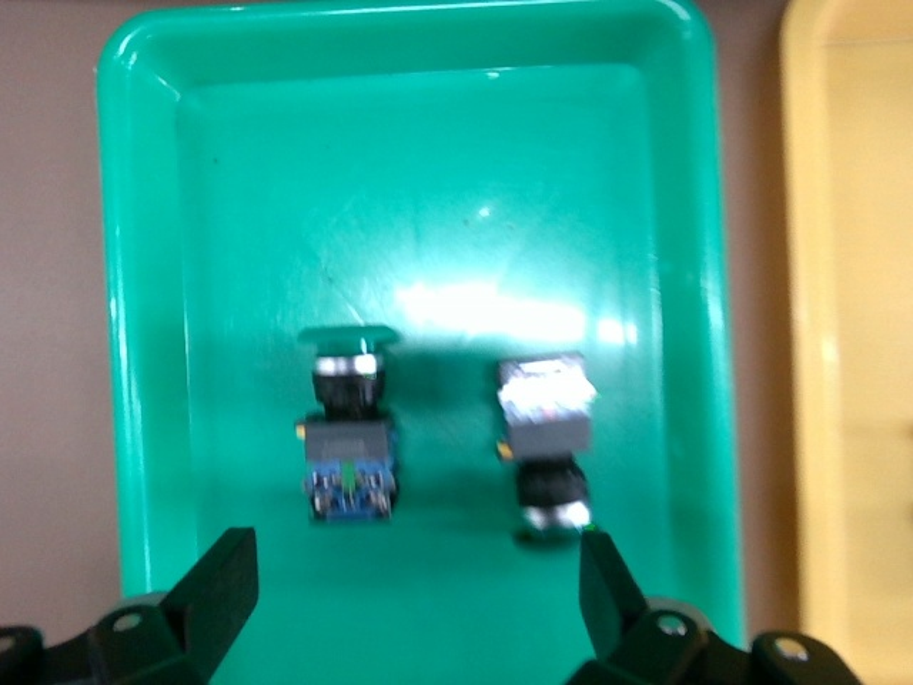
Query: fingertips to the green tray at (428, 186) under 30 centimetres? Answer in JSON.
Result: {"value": true}
